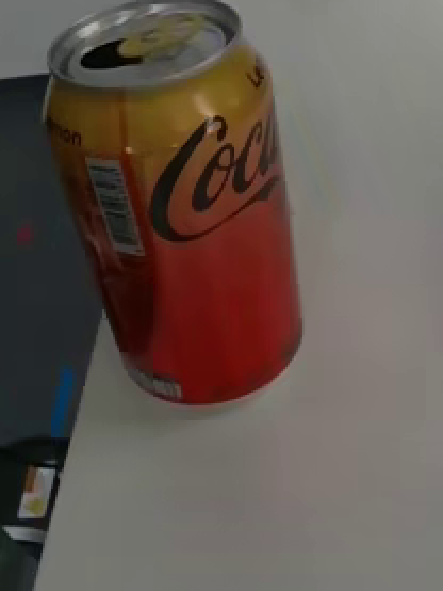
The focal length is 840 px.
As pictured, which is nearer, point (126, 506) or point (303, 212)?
point (126, 506)

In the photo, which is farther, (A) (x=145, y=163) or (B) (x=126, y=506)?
(B) (x=126, y=506)

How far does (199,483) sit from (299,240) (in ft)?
0.39

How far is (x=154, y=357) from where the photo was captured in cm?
28.0

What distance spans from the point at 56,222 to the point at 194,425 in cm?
170.1

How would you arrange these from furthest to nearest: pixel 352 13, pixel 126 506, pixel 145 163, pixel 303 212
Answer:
1. pixel 352 13
2. pixel 303 212
3. pixel 126 506
4. pixel 145 163

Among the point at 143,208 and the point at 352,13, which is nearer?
the point at 143,208

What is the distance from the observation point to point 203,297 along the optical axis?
25.9cm

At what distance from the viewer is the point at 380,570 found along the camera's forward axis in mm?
241

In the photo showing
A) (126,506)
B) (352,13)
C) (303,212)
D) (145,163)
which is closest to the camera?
(145,163)

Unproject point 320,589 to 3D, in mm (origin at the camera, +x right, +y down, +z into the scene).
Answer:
(28, 81, 240)

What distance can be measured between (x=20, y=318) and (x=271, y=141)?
1543 mm

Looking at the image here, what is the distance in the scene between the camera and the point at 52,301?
5.739 ft

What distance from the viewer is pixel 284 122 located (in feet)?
1.37

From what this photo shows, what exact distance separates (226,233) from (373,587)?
107 mm

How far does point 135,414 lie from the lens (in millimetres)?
296

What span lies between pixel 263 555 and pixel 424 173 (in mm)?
194

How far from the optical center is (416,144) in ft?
1.27

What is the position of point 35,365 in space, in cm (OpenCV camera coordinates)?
(-35.4, 13.0, 162.5)

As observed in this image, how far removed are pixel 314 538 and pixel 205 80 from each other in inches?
5.34

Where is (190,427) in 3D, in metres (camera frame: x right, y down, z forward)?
(-0.010, 0.044, 0.288)

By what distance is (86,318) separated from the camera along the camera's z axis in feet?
5.57

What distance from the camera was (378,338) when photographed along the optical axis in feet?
1.00
